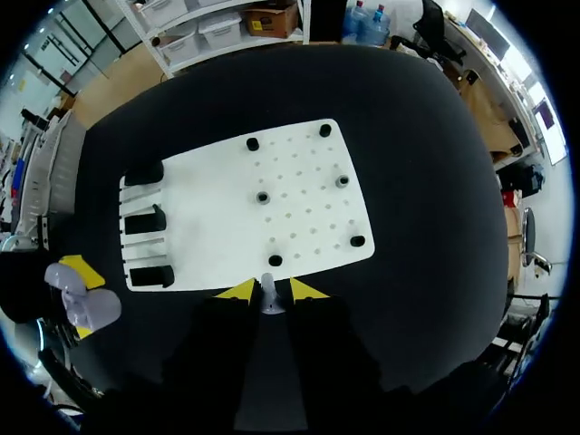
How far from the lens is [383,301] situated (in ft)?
0.554

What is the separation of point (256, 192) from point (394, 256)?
0.533ft

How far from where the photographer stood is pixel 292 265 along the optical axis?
6.94 inches

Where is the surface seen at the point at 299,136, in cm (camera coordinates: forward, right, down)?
(19.6, 2.2, -8.1)

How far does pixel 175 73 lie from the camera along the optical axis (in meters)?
1.158

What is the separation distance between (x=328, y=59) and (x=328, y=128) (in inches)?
6.32

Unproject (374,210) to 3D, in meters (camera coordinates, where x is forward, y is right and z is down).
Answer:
(0.185, 0.101, -0.001)

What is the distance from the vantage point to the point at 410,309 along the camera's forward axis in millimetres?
164

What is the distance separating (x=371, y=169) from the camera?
7.55 inches

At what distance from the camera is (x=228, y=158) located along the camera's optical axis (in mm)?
196

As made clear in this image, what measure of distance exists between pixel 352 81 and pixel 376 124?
81 mm

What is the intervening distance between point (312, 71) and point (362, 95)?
0.080 m

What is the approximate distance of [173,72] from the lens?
1.108m

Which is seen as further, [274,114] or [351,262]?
[274,114]

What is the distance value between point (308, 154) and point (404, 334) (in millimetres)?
245

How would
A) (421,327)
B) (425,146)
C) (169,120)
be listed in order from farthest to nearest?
(169,120) > (425,146) > (421,327)

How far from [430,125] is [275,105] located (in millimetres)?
234

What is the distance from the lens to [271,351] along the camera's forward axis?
0.547 ft

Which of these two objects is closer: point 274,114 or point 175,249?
point 175,249

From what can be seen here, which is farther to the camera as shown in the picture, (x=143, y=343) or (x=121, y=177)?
(x=121, y=177)

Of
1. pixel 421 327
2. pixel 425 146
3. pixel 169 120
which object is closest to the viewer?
pixel 421 327

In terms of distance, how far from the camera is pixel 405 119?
7.94 inches

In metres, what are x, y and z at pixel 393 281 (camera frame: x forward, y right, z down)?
(0.172, 0.125, 0.076)
